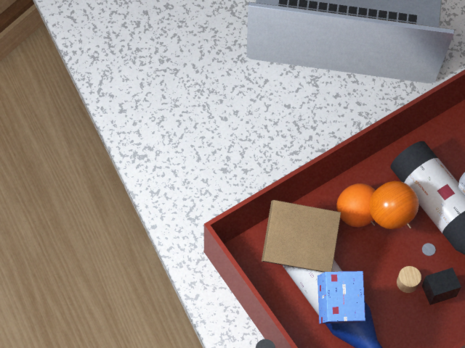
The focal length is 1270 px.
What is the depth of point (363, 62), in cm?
230.8
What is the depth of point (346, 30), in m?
2.192
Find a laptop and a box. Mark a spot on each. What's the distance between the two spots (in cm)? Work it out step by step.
Laptop: pixel (352, 36), depth ≈ 221.1 cm
Box: pixel (341, 297), depth ≈ 200.1 cm
Offset in the image plane ≈ 43.6 cm
Depth offset = 221.1 - 200.1 = 21.0 cm
Distance = √(offset in the image plane² + depth offset²) = √(43.6² + 21.0²) = 48.4 cm
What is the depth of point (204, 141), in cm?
229.1
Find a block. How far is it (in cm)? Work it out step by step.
Position in the image: (441, 286)
Edges: (424, 291), (458, 280)
Size in the image = √((458 - 424)² + (291 - 280)²) = 36 px
True size ≈ 6.2 cm
Distance from the camera = focal length × true size / size in the image = 1270 × 6.2 / 36 = 218.7 cm
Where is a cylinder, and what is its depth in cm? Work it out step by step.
Position in the image: (408, 279)
Edges: (403, 291), (413, 267)
Size in the image = √((413 - 403)² + (291 - 267)²) = 26 px
True size ≈ 4.6 cm
Distance from the camera = focal length × true size / size in the image = 1270 × 4.6 / 26 = 224.7 cm
